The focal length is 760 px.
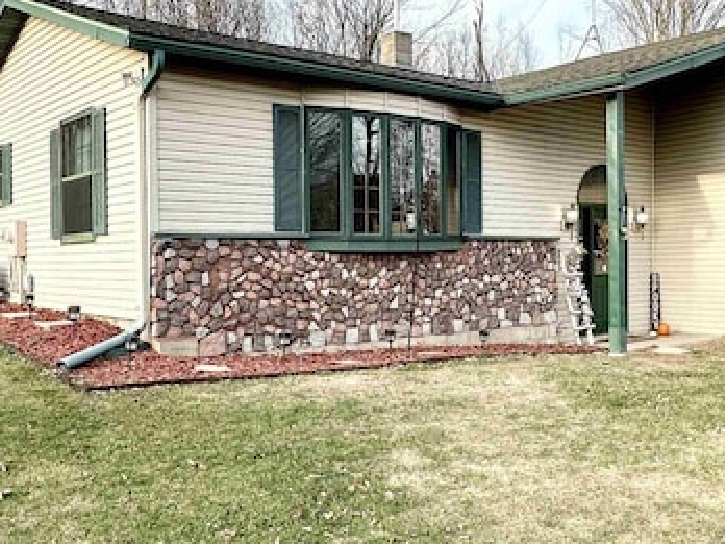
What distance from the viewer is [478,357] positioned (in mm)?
8357

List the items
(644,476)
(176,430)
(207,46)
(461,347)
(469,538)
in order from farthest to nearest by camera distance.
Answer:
(461,347) > (207,46) > (176,430) > (644,476) > (469,538)

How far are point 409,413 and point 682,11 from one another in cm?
2165

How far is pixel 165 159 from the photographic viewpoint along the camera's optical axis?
7732 mm

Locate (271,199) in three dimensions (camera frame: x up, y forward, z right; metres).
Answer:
(0.79, 8.28, -0.95)

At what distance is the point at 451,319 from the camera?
31.1 ft

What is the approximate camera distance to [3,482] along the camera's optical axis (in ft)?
13.9

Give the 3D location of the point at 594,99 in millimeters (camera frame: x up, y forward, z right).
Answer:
(2526, 10721, 3393)

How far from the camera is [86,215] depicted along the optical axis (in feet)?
30.2

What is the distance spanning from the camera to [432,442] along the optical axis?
5.00 metres

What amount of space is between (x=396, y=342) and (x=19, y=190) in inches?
246

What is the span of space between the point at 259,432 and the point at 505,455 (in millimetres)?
1625

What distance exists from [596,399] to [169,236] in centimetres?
434

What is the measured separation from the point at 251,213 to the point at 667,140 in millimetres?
6687

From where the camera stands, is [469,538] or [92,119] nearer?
[469,538]

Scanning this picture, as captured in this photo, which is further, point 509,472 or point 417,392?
point 417,392

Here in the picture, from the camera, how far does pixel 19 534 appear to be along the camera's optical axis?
140 inches

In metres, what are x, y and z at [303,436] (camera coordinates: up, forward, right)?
(-1.08, 5.06, -0.38)

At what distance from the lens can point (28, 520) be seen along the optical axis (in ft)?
12.2

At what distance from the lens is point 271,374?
7010mm

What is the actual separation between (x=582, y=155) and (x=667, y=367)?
4085 mm

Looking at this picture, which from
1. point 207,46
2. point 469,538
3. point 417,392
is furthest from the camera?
point 207,46

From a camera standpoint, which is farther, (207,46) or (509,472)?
(207,46)
